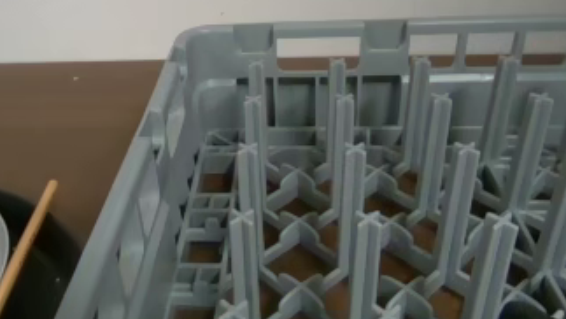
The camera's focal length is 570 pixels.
### Range to the spot at pixel (228, 14)? Use centimetres.
60.6

### In this picture, how far from the camera is the spot at pixel (435, 163)? Use centimetres.
38.1

### How far off is the spot at pixel (69, 316) from whoever took this picture? Use centimetres.
18.8

